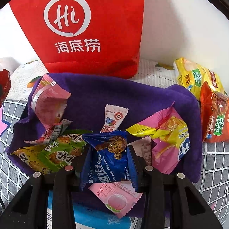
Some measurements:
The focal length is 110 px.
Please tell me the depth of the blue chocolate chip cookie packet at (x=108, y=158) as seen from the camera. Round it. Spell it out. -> Eleven centimetres.
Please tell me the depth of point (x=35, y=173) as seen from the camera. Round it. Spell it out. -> Six centimetres.
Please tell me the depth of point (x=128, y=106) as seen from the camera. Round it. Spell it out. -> Nineteen centimetres.
